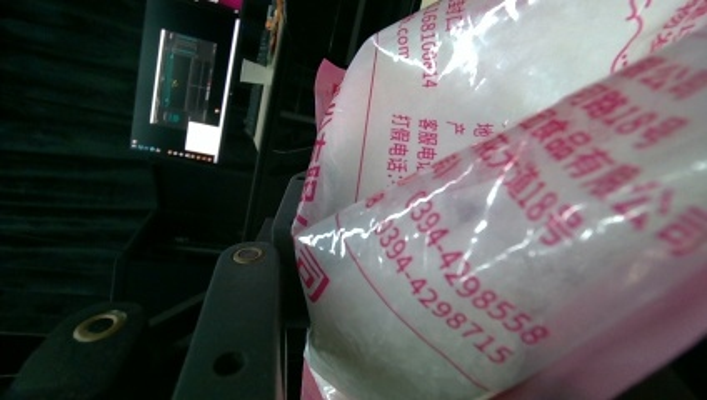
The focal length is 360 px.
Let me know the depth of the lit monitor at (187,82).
about 1.51 m

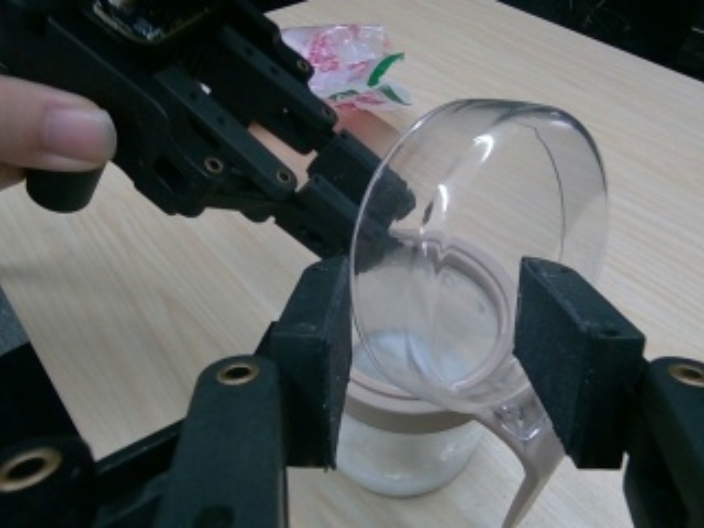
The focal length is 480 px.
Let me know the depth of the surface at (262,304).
about 0.29 m

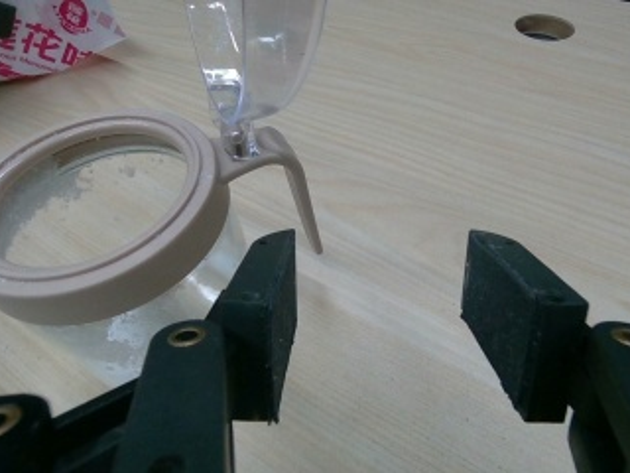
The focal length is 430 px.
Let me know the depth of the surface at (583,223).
about 0.22 m

